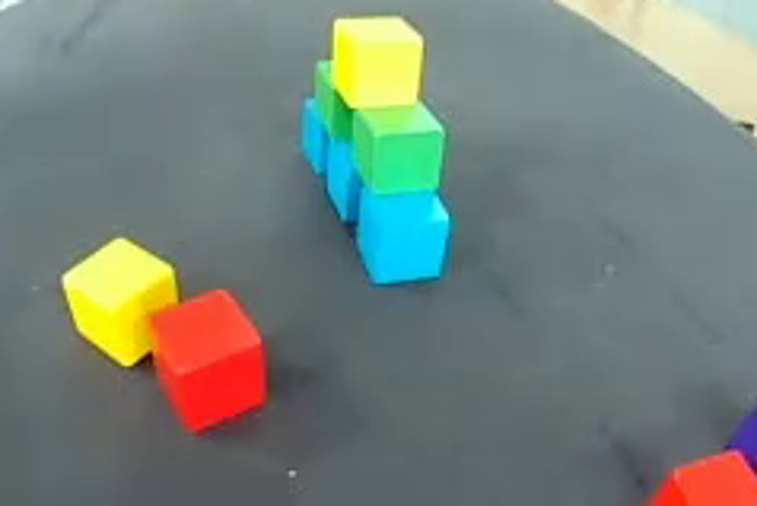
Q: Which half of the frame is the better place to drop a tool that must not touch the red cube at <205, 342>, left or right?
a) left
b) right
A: b
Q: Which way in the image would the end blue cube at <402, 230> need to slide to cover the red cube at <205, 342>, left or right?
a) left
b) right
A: a
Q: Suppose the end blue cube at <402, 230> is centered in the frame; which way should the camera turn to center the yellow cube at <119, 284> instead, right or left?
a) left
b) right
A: a
